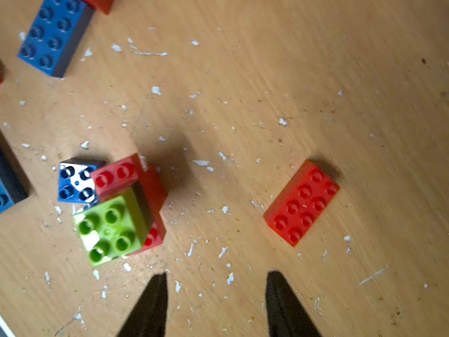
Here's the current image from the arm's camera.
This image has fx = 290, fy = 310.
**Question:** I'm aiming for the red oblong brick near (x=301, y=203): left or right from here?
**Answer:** It's right for the red oblong brick near (x=301, y=203).

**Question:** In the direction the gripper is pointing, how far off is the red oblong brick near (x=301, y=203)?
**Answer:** Roughly 0.127 meters ahead of the tips.

